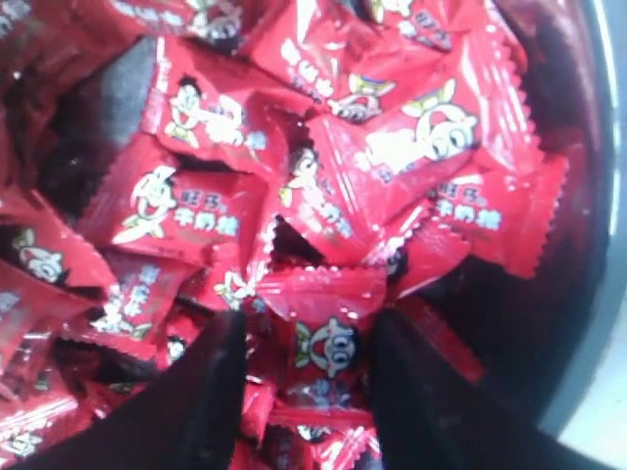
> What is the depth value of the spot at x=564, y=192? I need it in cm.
9.8 centimetres
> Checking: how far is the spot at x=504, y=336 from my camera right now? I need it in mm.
120 millimetres
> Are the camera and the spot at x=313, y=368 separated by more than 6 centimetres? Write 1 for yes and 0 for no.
1
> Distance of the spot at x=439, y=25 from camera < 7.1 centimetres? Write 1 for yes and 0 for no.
0
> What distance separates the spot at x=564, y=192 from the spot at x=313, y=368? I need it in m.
0.064 metres
